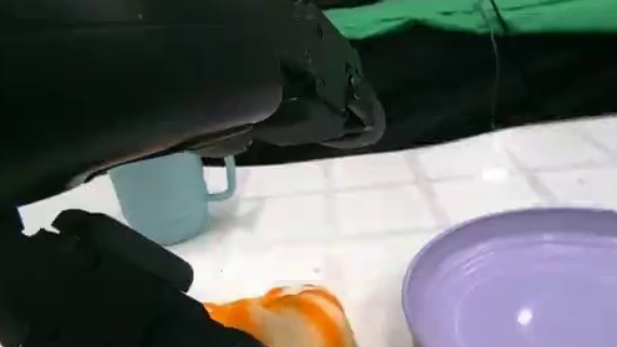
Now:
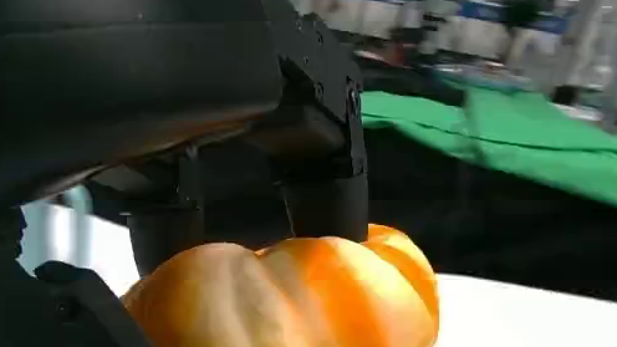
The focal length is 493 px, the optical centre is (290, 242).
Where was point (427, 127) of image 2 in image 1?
[450, 13]
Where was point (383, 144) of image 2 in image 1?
[415, 42]
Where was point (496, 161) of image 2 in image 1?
[522, 24]
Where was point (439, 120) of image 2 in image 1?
[458, 4]
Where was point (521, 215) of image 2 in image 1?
[557, 68]
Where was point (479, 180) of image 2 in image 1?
[510, 48]
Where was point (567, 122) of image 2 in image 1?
out of view
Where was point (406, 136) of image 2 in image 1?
[434, 27]
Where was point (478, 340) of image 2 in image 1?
[551, 166]
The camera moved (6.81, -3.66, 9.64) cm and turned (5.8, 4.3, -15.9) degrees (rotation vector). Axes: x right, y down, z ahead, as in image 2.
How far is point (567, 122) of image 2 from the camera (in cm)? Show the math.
Same point in image 1: out of view, so can't triangulate
Depth by eye: about 92.8 cm
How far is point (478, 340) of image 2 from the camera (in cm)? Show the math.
Same point in image 1: (551, 166)
Lens distortion: small
Without the rotation = (551, 166) rotated by (-5.8, -4.3, 15.9) degrees = (509, 284)
Disparity in y = 284 - 340 = -56 px
Pixels from centre = 284 - 242 = 42 px
Depth = (focal length * move down - pixels from centre * move ahead) / disparity = (493 * (-3.66) - 42 * 9.64) / (-56) = (-1804.38 - 404.88) / (-56) = -2209.26 / (-56) = 39.5 cm
